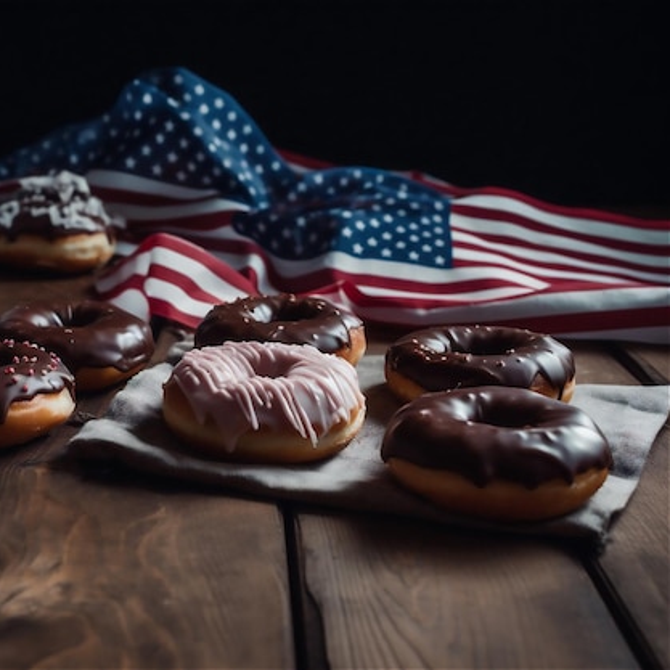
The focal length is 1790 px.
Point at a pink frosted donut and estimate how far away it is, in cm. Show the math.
Pixel: (264, 402)
Edge pixels: (164, 396), (365, 407)
Apparent size = √((365 - 164)² + (407 - 396)²) = 201 px
Physical size ≈ 8.6 cm
Distance from the camera = focal length × physical size / apparent size = 1790 × 8.6 / 201 = 76.6 cm
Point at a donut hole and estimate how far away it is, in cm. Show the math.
Pixel: (505, 410)
Edge pixels: (460, 410), (547, 416)
Apparent size = √((547 - 460)² + (416 - 410)²) = 87 px
Physical size ≈ 3.6 cm
Distance from the camera = focal length × physical size / apparent size = 1790 × 3.6 / 87 = 74.1 cm
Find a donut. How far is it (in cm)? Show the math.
Pixel: (497, 453)
Edge pixels: (383, 441), (611, 465)
Apparent size = √((611 - 383)² + (465 - 441)²) = 229 px
Physical size ≈ 9.1 cm
Distance from the camera = focal length × physical size / apparent size = 1790 × 9.1 / 229 = 71.1 cm
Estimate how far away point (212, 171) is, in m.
1.127
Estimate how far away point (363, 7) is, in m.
1.204
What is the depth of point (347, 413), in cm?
76.8
